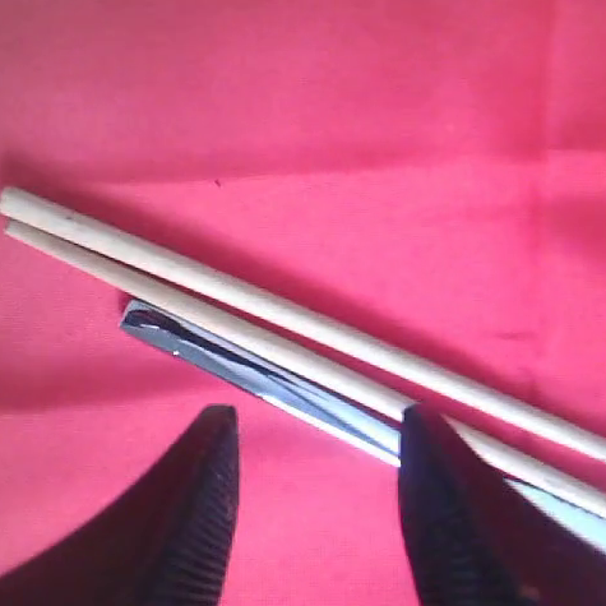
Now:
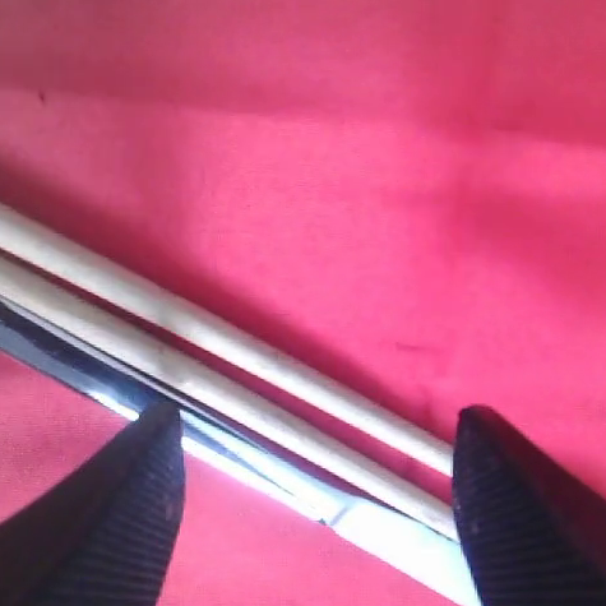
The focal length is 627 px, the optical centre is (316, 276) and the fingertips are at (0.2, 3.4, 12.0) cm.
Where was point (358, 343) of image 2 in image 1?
[466, 337]
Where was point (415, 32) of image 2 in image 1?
[479, 87]
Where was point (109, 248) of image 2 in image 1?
[267, 282]
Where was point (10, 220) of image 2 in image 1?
[196, 268]
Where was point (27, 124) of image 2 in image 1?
[208, 203]
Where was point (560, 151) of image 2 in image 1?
out of view
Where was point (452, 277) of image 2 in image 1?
[534, 272]
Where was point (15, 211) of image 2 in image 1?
[201, 263]
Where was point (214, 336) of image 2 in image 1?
[350, 342]
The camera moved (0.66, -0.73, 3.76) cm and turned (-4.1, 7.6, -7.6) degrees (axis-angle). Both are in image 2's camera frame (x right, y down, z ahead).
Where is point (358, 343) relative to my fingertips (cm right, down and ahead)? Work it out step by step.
Same point in image 1: (466, 337)
Lens distortion: small
Without the rotation = (466, 337) rotated by (4.1, -7.6, 7.6) degrees = (374, 305)
Parallax in y = 305 − 343 = -38 px
Pixels from centre = 305 − 276 = 29 px
Depth = (focal length × move down − pixels from centre × move ahead) ÷ parallax = (627 × (-0.73) − 29 × 3.76) ÷ (-38) = (-457.71 − 109.04) ÷ (-38) = -566.75 ÷ (-38) = 14.9 cm
Right of the camera = (x − centre x) × depth ÷ focal length = (358 − 316) × 14.9 ÷ 627 = 1.0 cm
Down from the camera = (y − centre y) × depth ÷ focal length = (343 − 276) × 14.9 ÷ 627 = 1.6 cm
From the fingertips = (right, down, depth) − fingertips = (1.0, 1.6, 14.9) − (0.2, 3.4, 12.0) = (0.8, -1.8, 2.9) cm
Between the fingers? no
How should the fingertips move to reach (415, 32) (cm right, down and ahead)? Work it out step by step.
Same point in image 1: (479, 87)
Lens distortion: small
Without the rotation = (479, 87) rotated by (4.1, -7.6, 7.6) degrees = (422, 61)
Parallax in y = 61 − 32 = 29 px
Pixels from centre = 61 − 276 = -215 px
Depth = (focal length × move down − pixels from centre × move ahead) ÷ parallax = (627 × (-0.73) − (-215) × 3.76) ÷ 29 = (-457.71 − (-808.4)) ÷ 29 = 350.69 ÷ 29 = 12.1 cm
Right of the camera = (x − centre x) × depth ÷ focal length = (415 − 316) × 12.1 ÷ 627 = 1.9 cm
Down from the camera = (y − centre y) × depth ÷ focal length = (32 − 276) × 12.1 ÷ 627 = -4.7 cm
From the fingertips = (right, down, depth) − fingertips = (1.9, -4.7, 12.1) − (0.2, 3.4, 12.0) = (1.7, -8.1, 0.1) cm
Between the fingers? no
